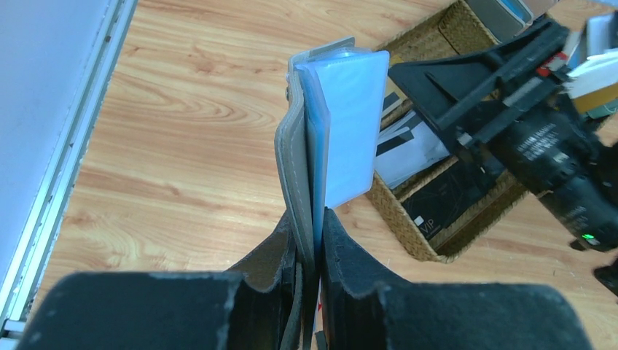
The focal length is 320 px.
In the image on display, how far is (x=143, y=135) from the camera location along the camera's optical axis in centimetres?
39.0

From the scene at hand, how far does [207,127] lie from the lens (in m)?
0.402

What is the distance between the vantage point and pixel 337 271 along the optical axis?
0.257 feet

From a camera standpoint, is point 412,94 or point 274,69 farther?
point 274,69

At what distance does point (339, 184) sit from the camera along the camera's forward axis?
190mm

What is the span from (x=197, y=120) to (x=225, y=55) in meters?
0.100

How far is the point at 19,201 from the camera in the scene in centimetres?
35.1

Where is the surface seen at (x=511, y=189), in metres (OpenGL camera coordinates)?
(0.263, -0.016, -0.418)

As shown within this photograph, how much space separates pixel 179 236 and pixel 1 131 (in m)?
0.205

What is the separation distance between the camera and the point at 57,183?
0.372 meters

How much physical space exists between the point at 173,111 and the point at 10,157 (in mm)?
173

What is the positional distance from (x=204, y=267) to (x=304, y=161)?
31.7 cm

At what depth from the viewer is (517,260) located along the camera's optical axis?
41.9 cm

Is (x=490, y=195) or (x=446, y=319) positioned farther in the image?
(x=490, y=195)

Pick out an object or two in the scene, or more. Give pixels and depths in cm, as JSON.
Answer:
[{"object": "card holder", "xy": [342, 132], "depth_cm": 17.2}]

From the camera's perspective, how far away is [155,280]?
3.4cm

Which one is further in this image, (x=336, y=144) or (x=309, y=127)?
(x=336, y=144)

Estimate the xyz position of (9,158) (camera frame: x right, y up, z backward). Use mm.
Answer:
(-326, 21, -334)
